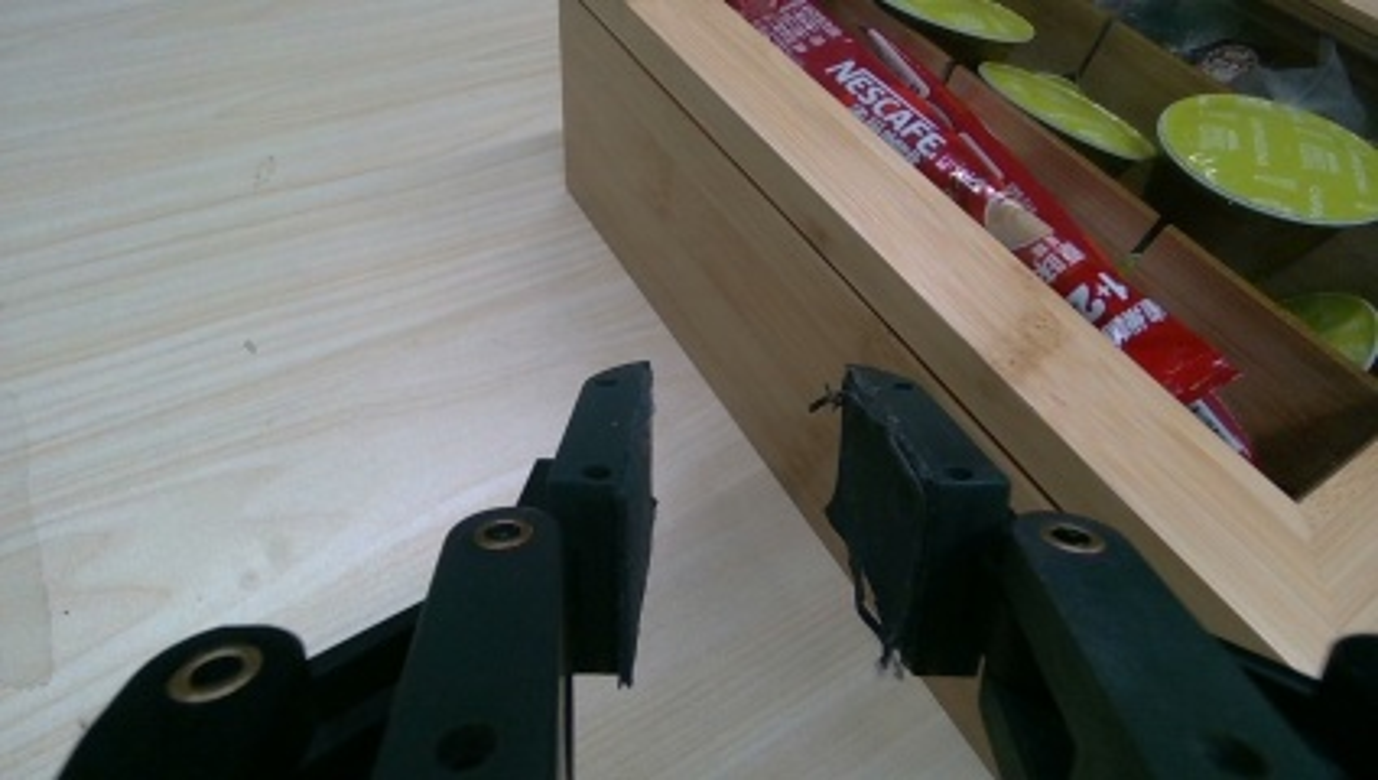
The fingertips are 76 millimetres off the tabletop.
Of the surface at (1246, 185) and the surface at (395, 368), the surface at (1246, 185) is higher.
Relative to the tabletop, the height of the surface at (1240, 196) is 79 millimetres.
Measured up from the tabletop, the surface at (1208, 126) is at 80 millimetres.
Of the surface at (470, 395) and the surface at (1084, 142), the surface at (1084, 142) is higher.
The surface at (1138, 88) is 65 millimetres above the tabletop.
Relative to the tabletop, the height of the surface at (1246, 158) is 81 millimetres.
